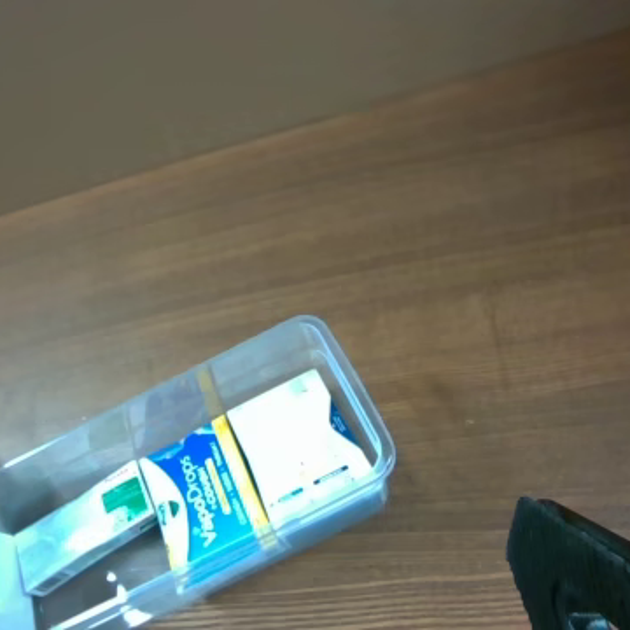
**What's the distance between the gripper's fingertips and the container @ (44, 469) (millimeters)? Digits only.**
412

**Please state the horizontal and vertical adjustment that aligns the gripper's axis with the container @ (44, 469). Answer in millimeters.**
left by 170; down by 235

